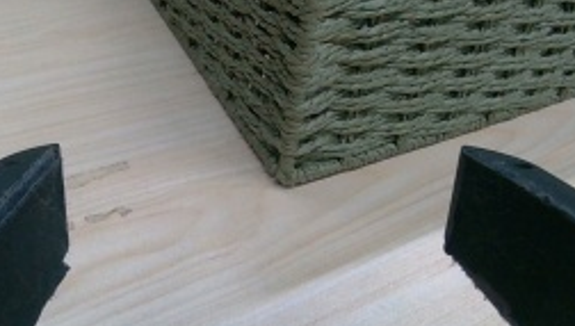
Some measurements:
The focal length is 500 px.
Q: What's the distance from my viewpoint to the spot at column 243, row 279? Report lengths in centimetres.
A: Around 19.4 centimetres.
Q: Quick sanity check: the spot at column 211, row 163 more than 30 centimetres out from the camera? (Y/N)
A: N.
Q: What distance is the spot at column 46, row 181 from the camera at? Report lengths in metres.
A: Around 0.082 metres.
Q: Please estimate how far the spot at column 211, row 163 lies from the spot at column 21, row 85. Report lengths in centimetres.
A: Around 12.3 centimetres.
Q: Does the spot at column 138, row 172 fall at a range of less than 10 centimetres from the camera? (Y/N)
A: N.
